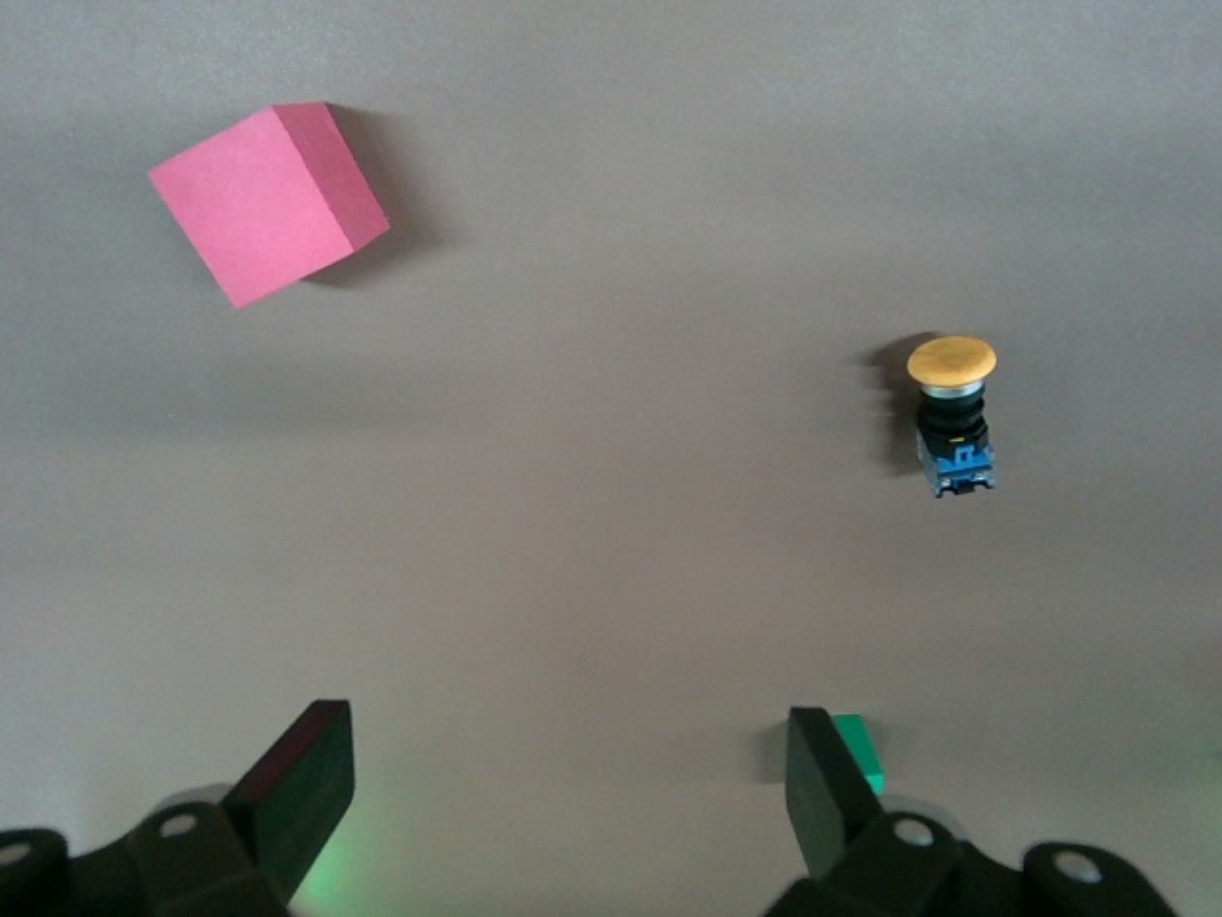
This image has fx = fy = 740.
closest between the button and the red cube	the red cube
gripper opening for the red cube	7.8 cm
